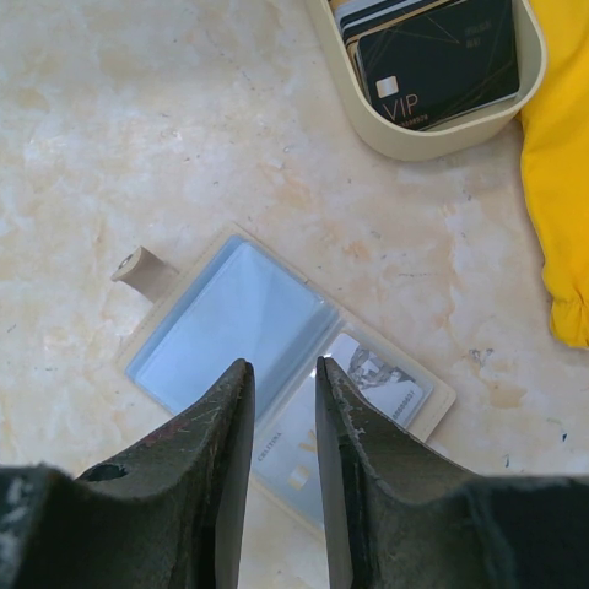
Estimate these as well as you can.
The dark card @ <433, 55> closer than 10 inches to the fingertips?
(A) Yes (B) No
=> (A)
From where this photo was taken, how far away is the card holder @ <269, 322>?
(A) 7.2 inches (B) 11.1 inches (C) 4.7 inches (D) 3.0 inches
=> (B)
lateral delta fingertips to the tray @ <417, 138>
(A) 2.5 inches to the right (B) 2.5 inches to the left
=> (A)
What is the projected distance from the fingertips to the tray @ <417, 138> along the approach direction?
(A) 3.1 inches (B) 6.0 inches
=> (B)
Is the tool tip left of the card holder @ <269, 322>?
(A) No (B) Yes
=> (A)
